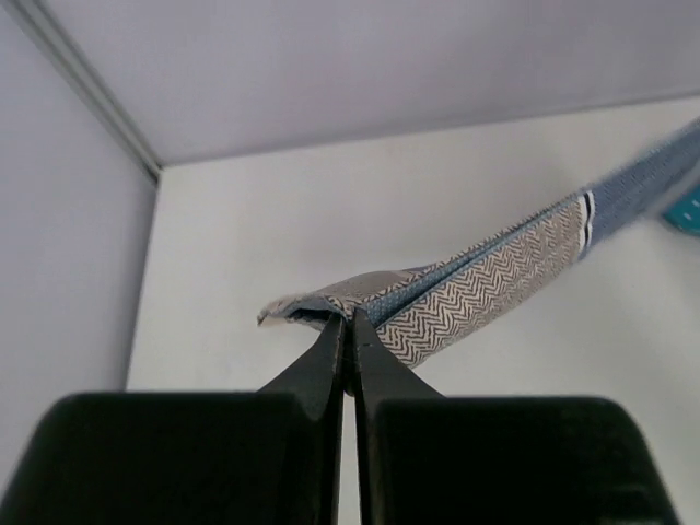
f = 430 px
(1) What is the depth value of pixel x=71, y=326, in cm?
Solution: I'd estimate 55.1 cm.
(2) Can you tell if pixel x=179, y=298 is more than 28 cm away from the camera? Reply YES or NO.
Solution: YES.
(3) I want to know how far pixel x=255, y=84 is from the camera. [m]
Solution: About 0.674 m from the camera.
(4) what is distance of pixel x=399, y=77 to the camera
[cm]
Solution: That's 69.0 cm.
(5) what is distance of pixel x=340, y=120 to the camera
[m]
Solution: Pixel x=340, y=120 sits about 0.762 m away.
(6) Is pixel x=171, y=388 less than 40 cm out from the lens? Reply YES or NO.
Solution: NO.
